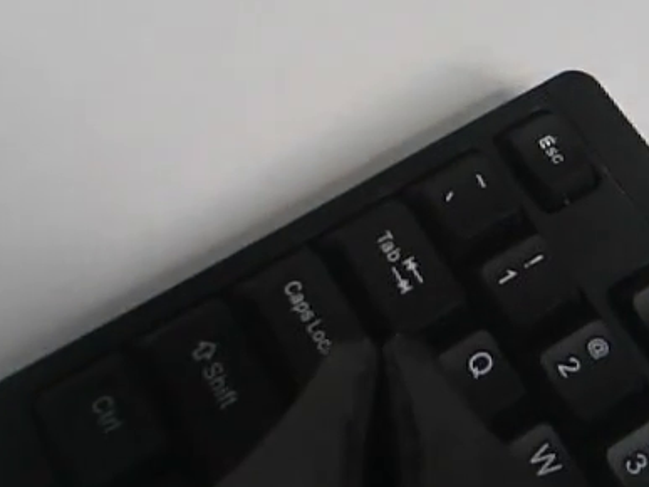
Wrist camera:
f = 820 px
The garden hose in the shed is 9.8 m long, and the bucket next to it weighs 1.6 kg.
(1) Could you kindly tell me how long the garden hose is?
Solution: 9.8 m
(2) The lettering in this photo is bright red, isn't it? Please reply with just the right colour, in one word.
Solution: White
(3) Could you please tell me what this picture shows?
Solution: It shows the corner of a dark computer keyboard lying at an angle on a pale surface, with two dark gripper fingers at the bottom of the view.
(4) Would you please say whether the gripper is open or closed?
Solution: Closed, or nearly so
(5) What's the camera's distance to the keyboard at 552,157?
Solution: ~6.3 inches.
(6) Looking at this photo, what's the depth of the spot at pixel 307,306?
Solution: ~5.9 inches.
